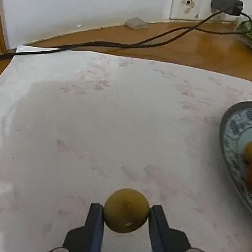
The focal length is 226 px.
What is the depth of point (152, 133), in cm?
20.7
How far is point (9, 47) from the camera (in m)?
0.286
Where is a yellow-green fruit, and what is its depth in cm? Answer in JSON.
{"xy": [125, 210], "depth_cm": 11.0}
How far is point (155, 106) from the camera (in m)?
0.231
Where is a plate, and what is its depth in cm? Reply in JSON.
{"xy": [237, 129], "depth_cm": 21.4}
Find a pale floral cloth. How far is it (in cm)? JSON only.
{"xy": [67, 129], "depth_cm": 19.6}
